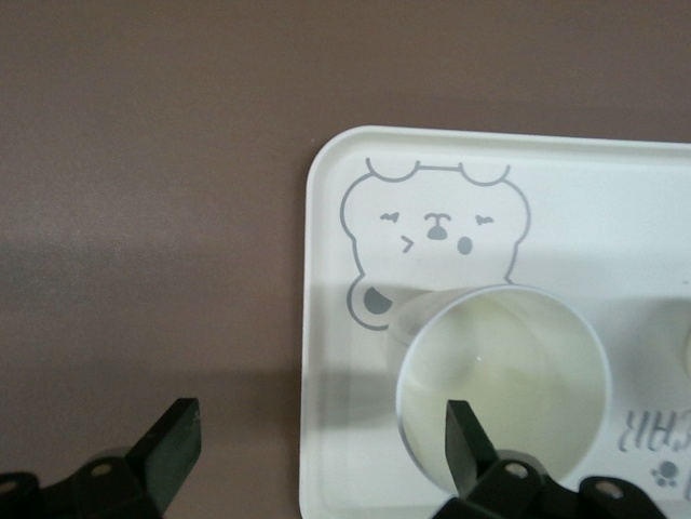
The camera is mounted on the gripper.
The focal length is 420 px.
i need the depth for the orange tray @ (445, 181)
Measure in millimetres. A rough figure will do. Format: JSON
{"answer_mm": null}
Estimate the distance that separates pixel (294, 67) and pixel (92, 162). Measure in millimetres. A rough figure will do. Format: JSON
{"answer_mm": 114}
